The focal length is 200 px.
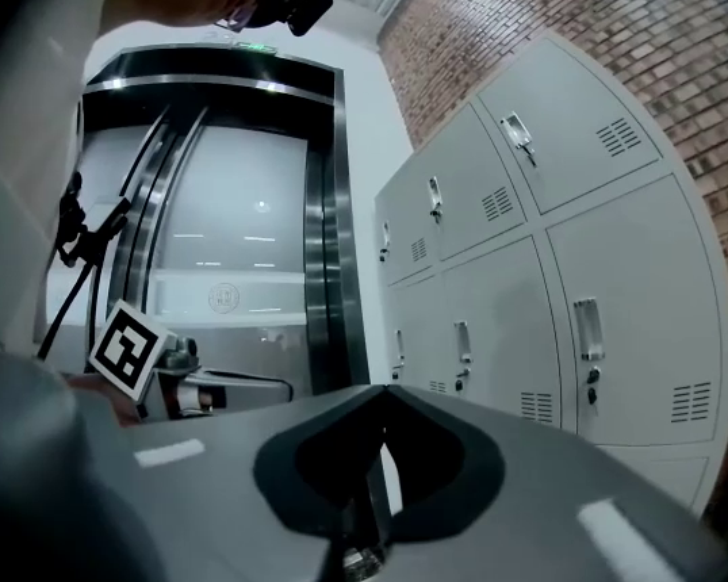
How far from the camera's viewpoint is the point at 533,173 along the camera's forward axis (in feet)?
0.83

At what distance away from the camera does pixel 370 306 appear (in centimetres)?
74.4

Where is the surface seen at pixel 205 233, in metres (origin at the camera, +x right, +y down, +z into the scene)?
(-0.666, -0.228, 0.738)

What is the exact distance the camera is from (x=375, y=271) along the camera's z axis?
77.4 cm

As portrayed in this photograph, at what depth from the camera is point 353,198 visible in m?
0.81

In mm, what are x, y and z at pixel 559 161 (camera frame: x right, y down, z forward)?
(315, -214, 207)

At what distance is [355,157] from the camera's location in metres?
0.86

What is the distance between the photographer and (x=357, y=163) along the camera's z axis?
856mm

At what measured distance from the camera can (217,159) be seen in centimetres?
80.1

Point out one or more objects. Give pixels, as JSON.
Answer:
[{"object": "lockers", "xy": [554, 294]}]

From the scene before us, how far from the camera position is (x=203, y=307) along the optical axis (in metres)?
0.70
